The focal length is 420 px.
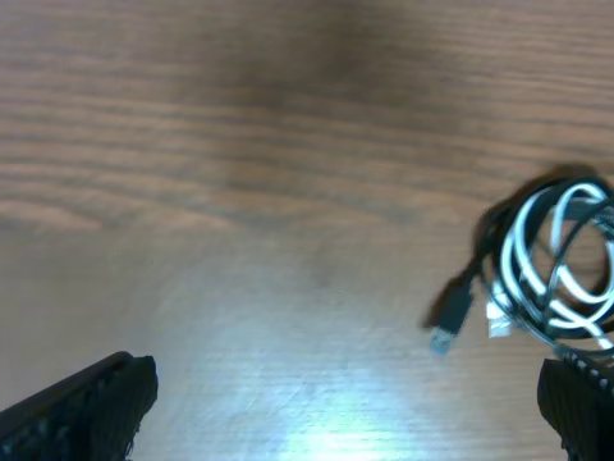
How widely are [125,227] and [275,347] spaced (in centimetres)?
10.9

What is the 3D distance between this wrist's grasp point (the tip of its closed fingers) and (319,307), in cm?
15.1

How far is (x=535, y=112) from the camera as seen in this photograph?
0.25m

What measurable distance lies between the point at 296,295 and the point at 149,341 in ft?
0.28

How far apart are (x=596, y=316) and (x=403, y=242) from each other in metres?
0.13

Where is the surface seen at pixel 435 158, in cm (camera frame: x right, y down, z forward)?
(7.8, -4.4, 24.7)

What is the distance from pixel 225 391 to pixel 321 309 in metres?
0.07

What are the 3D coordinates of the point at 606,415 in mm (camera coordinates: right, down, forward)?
(54, 34, 69)

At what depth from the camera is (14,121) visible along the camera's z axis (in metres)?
0.24

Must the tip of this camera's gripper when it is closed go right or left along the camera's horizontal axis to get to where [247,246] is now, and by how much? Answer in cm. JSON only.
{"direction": "left", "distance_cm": 4.3}

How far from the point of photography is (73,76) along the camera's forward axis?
0.806 ft

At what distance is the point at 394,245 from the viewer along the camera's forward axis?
24.6 centimetres

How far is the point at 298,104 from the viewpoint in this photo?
0.25 metres

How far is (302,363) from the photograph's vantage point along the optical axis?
245 millimetres

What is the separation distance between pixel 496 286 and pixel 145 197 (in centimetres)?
21.2

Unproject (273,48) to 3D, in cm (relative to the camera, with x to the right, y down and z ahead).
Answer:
(-1.9, -10.7, 24.7)

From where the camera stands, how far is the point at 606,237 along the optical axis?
0.24 m

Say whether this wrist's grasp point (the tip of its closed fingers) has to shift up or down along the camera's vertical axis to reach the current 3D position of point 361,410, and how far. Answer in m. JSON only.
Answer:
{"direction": "down", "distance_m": 0.073}

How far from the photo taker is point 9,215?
0.24 metres

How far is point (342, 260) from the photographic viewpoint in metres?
0.25

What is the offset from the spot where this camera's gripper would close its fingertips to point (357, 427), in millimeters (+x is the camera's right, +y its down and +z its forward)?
(21, 83, 150)

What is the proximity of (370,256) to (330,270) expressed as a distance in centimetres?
2.5
